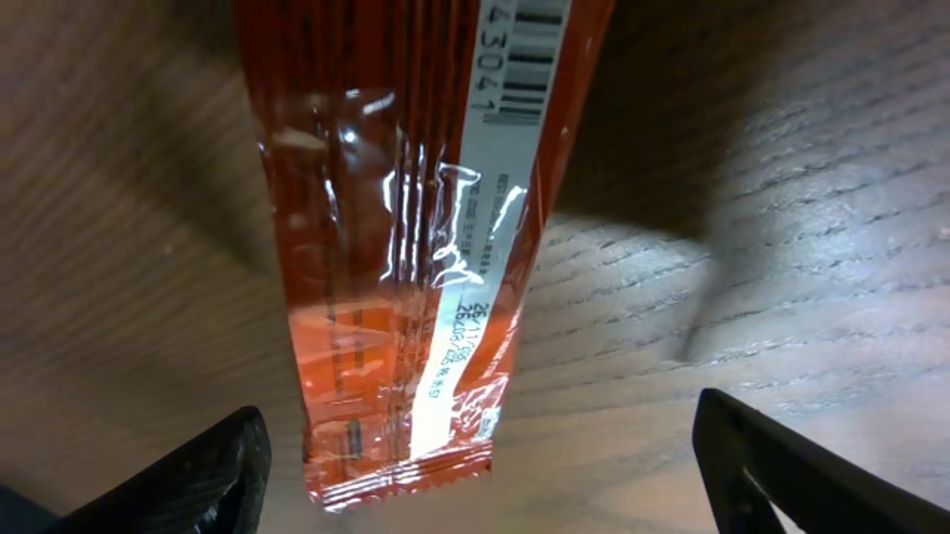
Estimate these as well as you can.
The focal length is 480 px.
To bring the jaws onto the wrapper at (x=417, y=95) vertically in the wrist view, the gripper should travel 65 mm up.
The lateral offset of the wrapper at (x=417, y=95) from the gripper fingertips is 6 mm to the left.
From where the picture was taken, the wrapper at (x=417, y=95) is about 59 mm away.
